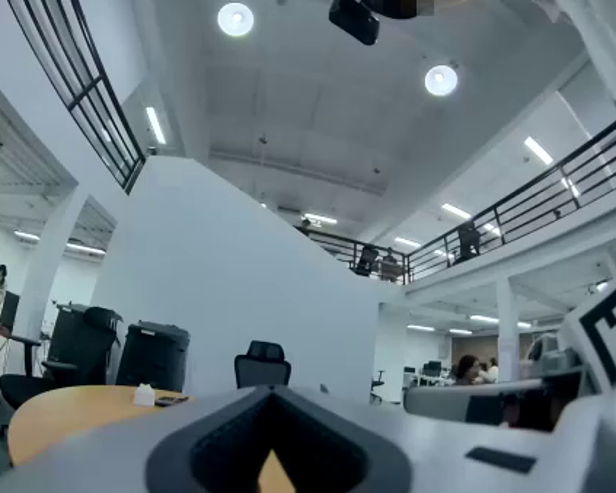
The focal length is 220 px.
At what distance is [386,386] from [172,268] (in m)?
6.13

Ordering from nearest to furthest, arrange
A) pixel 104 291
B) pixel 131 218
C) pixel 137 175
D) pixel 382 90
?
pixel 104 291 → pixel 131 218 → pixel 137 175 → pixel 382 90

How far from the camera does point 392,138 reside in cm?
514.3

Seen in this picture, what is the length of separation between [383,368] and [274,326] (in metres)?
4.63

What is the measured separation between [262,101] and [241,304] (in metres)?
4.56

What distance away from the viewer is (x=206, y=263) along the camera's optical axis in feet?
8.30

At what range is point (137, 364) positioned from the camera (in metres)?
1.32

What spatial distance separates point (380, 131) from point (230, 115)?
3.59 metres

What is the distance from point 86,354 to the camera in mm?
923

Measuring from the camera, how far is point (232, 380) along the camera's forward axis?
6.872 ft

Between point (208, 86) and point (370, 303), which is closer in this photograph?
point (370, 303)

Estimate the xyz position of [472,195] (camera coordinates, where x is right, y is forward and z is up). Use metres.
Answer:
(4.888, 5.931, 1.615)

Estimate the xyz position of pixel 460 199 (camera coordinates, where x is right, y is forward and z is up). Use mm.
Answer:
(4643, 6186, 1505)

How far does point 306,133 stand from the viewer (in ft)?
17.36

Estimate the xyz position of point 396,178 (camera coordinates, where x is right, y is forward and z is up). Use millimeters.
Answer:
(2524, 6131, 1964)

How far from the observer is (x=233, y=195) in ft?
9.99

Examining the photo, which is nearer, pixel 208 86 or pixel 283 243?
pixel 283 243

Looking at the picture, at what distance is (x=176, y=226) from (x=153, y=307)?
1101mm

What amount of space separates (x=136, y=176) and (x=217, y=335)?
2.74 m

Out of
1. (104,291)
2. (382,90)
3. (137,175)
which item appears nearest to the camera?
(104,291)

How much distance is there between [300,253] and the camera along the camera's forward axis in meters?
3.04

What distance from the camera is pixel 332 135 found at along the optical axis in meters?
5.30
